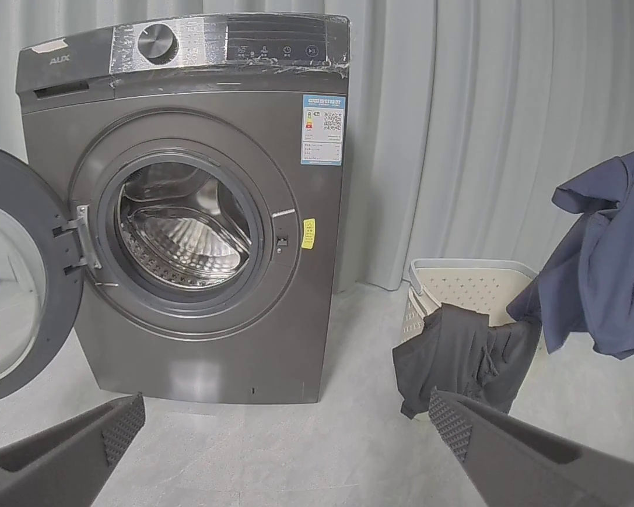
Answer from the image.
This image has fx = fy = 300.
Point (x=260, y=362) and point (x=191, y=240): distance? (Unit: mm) 399 millimetres
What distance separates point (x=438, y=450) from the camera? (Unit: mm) 634 millimetres
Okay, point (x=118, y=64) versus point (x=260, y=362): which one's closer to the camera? point (x=118, y=64)
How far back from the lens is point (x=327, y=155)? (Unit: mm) 475 millimetres
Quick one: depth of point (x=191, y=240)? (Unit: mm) 810 millimetres
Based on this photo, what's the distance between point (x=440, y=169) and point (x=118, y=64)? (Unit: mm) 1090 millimetres
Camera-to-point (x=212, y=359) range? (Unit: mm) 631 millimetres
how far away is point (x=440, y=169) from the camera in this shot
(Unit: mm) 1116 millimetres
